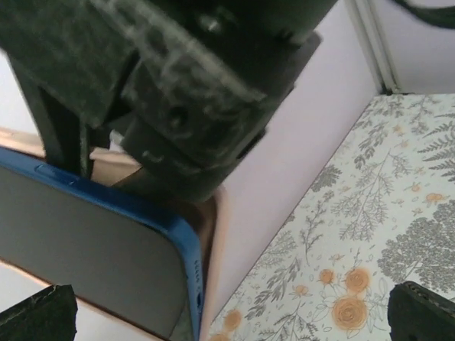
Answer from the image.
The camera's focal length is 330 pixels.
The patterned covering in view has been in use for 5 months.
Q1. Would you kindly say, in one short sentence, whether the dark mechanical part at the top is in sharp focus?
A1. No, it looks rather blurry.

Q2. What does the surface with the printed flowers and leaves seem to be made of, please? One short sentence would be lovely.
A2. It seems to be covered in fabric or a vinyl-like sheet, though I can't be certain which.

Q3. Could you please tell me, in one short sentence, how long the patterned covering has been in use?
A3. It has been in use for 5 months.

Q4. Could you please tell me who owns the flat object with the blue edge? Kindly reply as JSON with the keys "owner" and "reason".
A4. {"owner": null, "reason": "The photo doesn't show who owns it."}

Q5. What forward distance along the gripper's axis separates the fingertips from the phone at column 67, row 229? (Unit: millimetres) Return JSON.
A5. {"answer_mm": 26}

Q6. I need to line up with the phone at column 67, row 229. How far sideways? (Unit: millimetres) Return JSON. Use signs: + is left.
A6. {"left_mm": 57}

